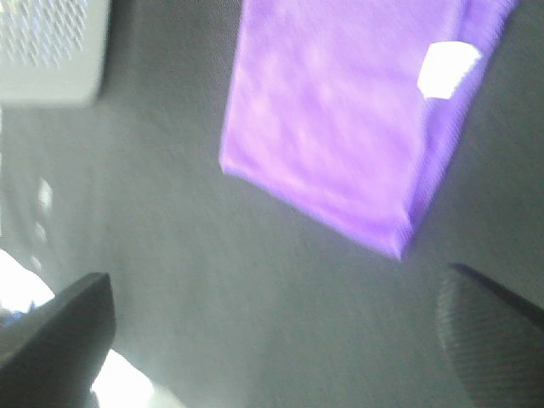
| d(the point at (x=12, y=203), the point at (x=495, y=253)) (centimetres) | 61.4 |
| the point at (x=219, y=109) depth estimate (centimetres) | 34.0 |
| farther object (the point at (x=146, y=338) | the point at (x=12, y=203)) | point at (x=12, y=203) |
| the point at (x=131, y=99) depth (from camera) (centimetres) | 40.9 |
